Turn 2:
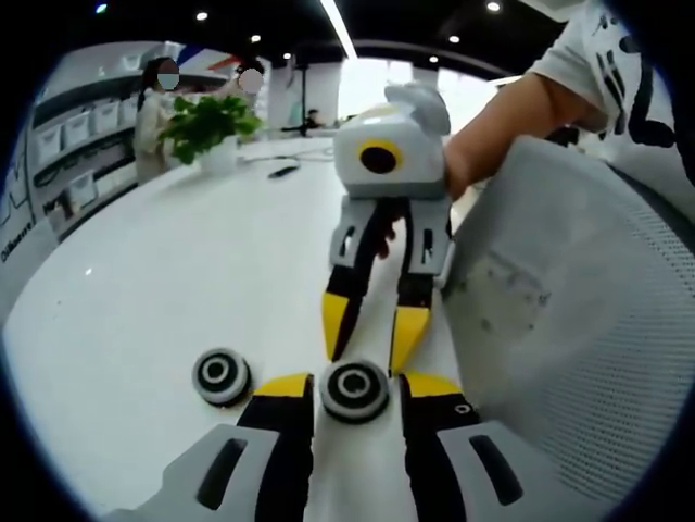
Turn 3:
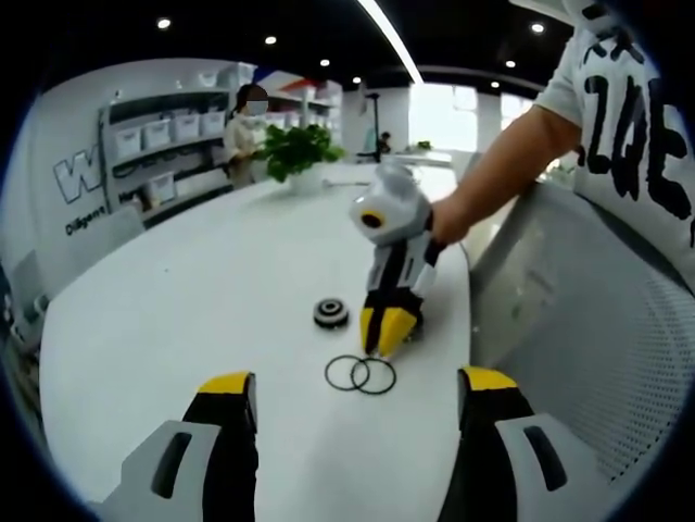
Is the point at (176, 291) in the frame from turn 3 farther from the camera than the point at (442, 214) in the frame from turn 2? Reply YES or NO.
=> YES
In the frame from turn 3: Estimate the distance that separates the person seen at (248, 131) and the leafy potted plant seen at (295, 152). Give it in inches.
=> 40.0
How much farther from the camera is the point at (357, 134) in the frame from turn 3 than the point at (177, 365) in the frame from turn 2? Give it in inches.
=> 159.4
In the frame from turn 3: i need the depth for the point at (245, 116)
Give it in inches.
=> 52.6
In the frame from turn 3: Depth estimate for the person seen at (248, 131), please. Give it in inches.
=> 54.0
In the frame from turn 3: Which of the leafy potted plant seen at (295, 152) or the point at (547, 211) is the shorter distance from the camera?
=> point at (547, 211)
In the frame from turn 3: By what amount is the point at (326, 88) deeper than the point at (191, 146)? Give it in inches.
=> 63.8
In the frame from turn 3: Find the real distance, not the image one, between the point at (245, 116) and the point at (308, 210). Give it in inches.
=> 52.6
